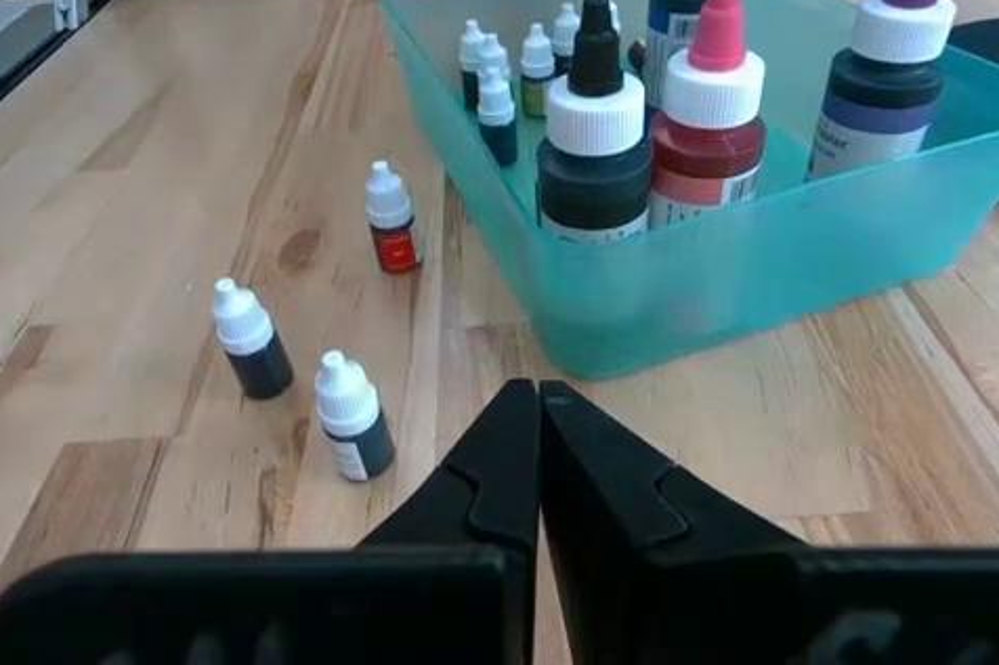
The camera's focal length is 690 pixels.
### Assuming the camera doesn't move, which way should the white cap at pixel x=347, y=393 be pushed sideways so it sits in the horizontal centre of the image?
right

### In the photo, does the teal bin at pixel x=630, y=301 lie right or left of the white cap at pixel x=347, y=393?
right

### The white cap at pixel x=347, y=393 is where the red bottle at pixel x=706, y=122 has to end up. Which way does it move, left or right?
left

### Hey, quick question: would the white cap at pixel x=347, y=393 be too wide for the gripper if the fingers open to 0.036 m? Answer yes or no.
No.

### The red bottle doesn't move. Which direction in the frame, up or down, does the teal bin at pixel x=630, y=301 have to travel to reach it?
up

